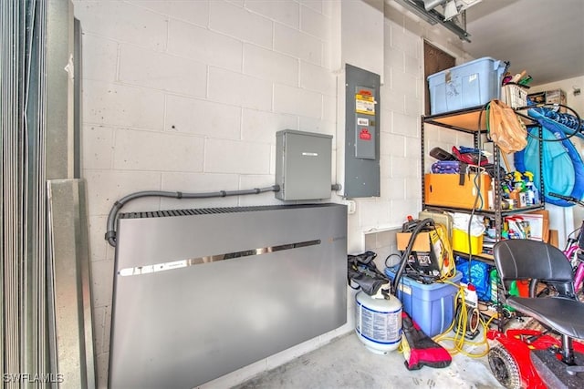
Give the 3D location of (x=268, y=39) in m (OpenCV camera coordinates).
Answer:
(-0.15, -1.01, 1.58)

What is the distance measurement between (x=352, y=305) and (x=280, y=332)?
0.83 metres

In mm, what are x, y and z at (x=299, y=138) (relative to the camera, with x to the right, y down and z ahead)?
(49, -355, 1531)

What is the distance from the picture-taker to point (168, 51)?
4.13 feet

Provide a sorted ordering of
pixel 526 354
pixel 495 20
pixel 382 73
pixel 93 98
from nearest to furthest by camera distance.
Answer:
pixel 93 98 → pixel 526 354 → pixel 382 73 → pixel 495 20

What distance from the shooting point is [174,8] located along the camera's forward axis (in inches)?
50.0

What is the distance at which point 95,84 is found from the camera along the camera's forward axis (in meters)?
1.10

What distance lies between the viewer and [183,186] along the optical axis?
1296mm

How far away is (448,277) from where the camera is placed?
208 cm

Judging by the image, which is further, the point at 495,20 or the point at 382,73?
the point at 495,20

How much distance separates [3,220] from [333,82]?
6.34 feet

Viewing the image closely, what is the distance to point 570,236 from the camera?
8.53 ft

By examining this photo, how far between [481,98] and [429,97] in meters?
0.52

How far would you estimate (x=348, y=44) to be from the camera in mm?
1857

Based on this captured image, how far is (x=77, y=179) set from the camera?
3.17 ft

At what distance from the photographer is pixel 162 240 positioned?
3.38 ft

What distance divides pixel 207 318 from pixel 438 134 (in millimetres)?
2846

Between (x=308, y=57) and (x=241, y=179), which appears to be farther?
(x=308, y=57)

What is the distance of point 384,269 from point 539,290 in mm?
1610

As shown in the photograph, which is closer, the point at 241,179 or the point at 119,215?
the point at 119,215

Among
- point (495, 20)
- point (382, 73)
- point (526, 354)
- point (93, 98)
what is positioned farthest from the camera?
point (495, 20)

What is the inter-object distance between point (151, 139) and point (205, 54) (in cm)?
57

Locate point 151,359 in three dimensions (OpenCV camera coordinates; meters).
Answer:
(-0.60, 0.70, 1.03)
